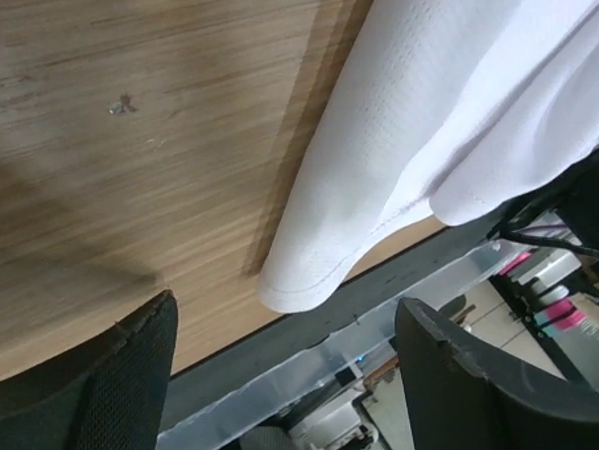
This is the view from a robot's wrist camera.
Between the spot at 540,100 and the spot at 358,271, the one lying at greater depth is the spot at 358,271.
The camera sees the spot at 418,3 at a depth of 92mm.
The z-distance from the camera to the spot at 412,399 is 125mm.
